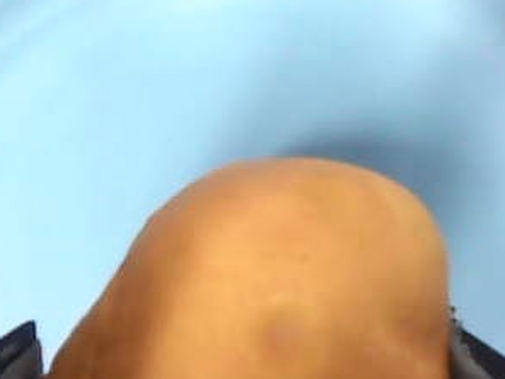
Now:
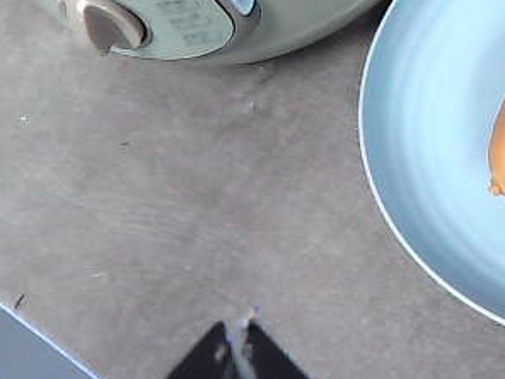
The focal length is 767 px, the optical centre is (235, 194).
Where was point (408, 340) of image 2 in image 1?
out of view
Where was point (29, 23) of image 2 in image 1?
out of view
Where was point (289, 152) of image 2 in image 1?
out of view
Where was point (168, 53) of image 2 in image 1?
out of view
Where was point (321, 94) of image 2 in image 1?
out of view
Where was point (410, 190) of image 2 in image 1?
out of view
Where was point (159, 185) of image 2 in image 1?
out of view
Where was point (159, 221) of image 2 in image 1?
out of view
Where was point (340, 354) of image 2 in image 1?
out of view
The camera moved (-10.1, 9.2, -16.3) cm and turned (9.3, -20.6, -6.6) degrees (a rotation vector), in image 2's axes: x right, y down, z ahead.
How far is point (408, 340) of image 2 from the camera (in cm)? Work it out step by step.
Match in image 1: out of view, so can't triangulate
Estimated depth ≈ 32.2 cm
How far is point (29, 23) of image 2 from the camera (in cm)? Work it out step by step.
Match in image 1: out of view, so can't triangulate
Estimated depth ≈ 46.5 cm
